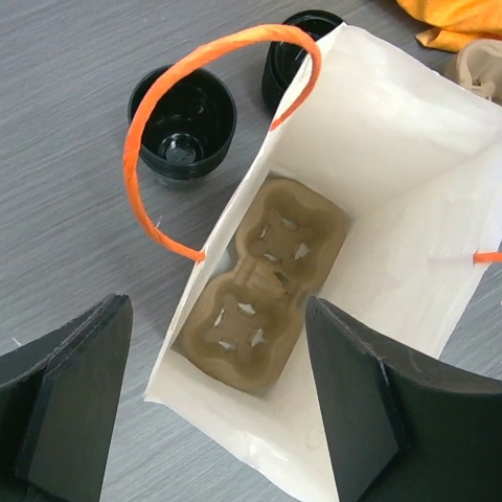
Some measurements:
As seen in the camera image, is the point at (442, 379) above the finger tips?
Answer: no
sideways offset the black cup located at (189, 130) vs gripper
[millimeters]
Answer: left 32 millimeters
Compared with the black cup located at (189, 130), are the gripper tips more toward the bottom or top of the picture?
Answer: bottom
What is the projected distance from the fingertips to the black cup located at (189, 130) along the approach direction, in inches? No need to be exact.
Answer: around 11 inches
